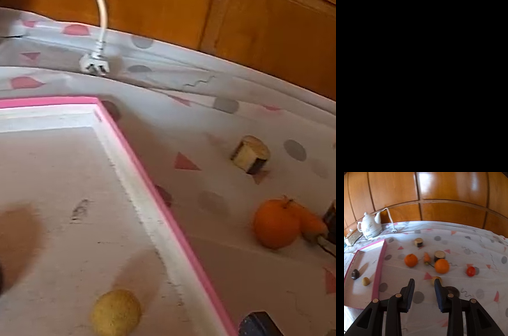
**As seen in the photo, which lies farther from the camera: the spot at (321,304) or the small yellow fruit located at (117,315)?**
the spot at (321,304)

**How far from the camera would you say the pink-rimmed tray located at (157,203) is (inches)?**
about 10.2 inches

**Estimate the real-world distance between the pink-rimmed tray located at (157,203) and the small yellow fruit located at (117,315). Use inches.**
about 3.5 inches

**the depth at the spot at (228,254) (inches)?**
about 11.2 inches

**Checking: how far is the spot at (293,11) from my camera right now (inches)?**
about 19.9 inches

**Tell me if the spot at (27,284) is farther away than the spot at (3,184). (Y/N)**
N

